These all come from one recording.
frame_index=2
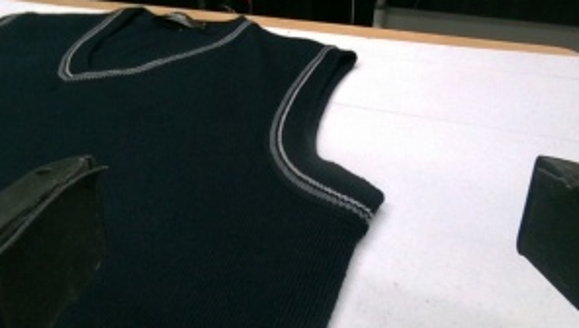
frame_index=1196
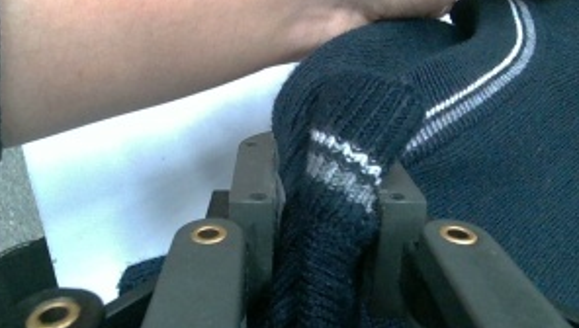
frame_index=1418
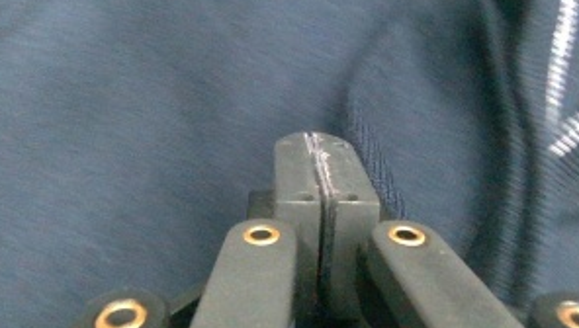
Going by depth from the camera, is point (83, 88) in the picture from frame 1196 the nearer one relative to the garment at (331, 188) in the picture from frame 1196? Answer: no
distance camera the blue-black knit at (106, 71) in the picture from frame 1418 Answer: 15.0 centimeters
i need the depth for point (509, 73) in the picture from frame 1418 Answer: 16.4 centimeters
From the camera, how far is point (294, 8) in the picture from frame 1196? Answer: 13.5 centimeters
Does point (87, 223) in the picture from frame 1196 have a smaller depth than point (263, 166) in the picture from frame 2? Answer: yes
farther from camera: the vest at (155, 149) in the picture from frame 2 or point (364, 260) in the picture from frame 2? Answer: the vest at (155, 149) in the picture from frame 2
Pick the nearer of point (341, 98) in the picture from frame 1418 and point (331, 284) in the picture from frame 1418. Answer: point (331, 284) in the picture from frame 1418
